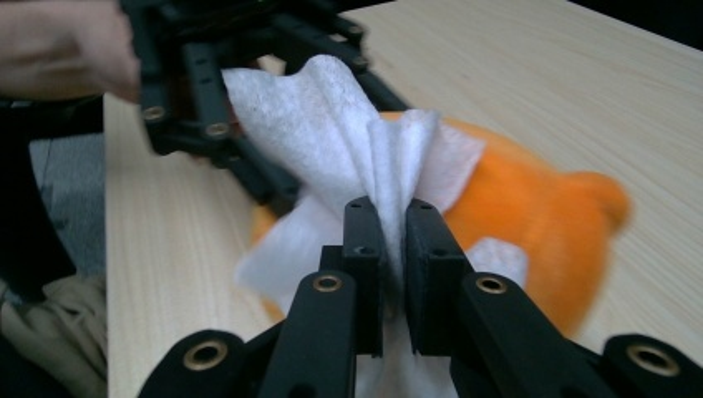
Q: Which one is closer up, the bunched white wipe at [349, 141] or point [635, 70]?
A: Closer: the bunched white wipe at [349, 141]
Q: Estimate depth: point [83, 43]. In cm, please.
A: About 19.4cm from the camera.
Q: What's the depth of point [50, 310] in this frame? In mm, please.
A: Point [50, 310] sits about 301mm away.
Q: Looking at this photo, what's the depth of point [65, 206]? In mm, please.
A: The camera is 1176mm from point [65, 206].
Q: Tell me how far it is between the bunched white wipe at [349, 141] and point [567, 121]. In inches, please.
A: Looks like 11.0in.
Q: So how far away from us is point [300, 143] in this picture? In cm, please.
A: 11.6cm or so.
